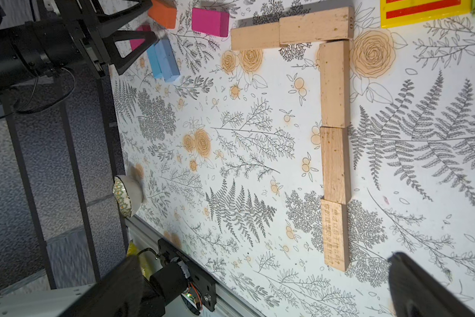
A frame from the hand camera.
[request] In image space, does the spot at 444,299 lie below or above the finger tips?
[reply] Below
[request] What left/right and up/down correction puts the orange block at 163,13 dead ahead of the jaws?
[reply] Left 0.161 meters, up 0.058 meters
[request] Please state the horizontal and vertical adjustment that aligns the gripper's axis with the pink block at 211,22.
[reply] Left 0.071 meters, up 0.053 meters
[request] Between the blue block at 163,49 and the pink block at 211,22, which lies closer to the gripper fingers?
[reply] The pink block
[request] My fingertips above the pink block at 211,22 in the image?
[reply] No
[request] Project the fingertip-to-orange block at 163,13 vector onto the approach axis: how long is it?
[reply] 0.364 meters
